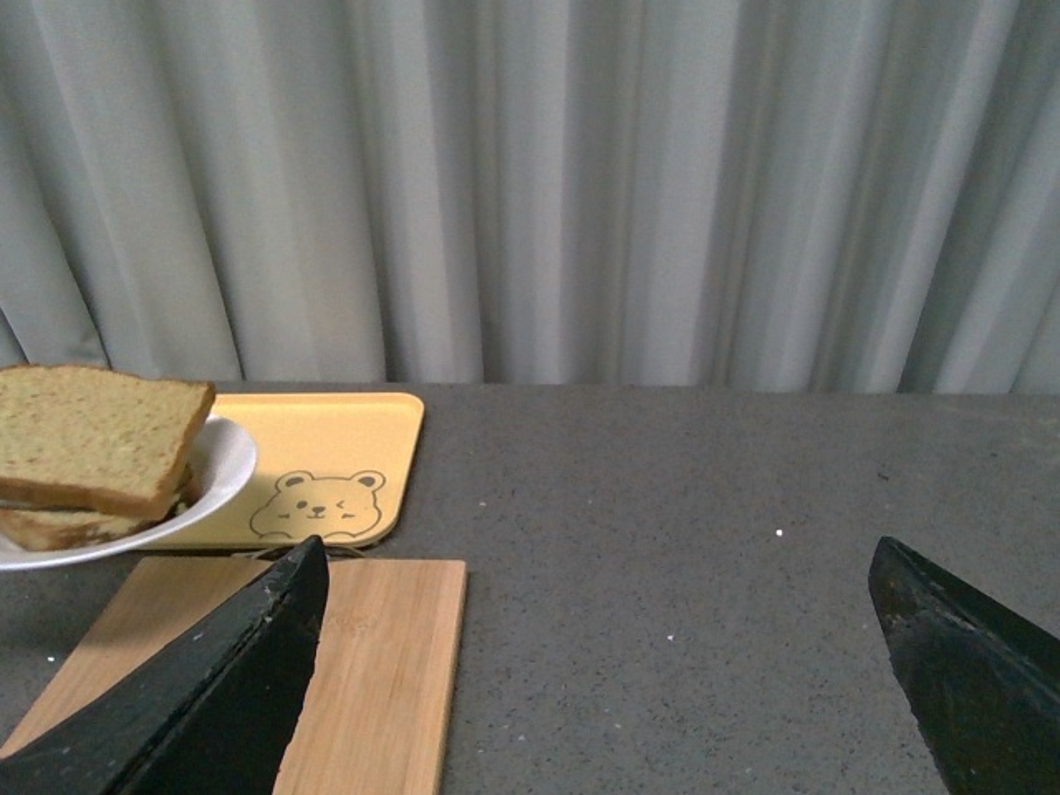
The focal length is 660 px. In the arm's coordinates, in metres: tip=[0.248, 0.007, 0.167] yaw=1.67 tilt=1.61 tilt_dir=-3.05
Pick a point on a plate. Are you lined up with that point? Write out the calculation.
Plate: pixel (224, 471)
Spot straight below the gripper: below the picture
Error right in the picture ≈ -0.218 m
Error up in the picture ≈ 0.291 m
Picture right, in the arm's axes = (cos(yaw), sin(yaw)) = (cos(1.67), sin(1.67)) = (-0.099, 0.995)
Picture up, in the arm's axes = (-sin(yaw), cos(yaw)) = (-0.995, -0.099)
Move = error right × picture right + error up × picture up = -0.218 × (-0.099, 0.995) + 0.291 × (-0.995, -0.099) = (-0.268, -0.246) m
New position = tip + move = (0.248, 0.007) + (-0.268, -0.246) = (-0.020, -0.239) m
Distance to move = √((-0.268)² + (-0.246)²) = 0.364 m
Lined up (within 0.02 m)? 0.364 ≥ 0.02, so no
